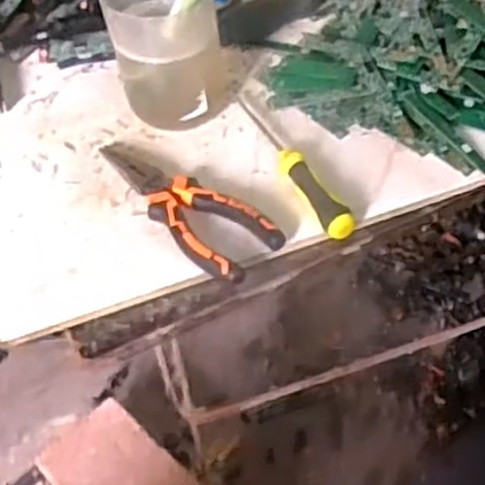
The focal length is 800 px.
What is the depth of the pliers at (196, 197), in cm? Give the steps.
Edges: (101, 148), (283, 246)
Real size across the view ≈ 13.9 cm
Size in pixels = √((283 - 101)² + (246 - 148)²) = 207 px
Depth = focal length × real size / size in pixels = 800 × 13.9 / 207 = 53.7 cm
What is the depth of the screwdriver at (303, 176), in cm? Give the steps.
Edges: (241, 92), (348, 237)
Real size across the view ≈ 12.7 cm
Size in pixels = √((348 - 241)² + (237 - 92)²) = 180 px
Depth = focal length × real size / size in pixels = 800 × 12.7 / 180 = 56.4 cm
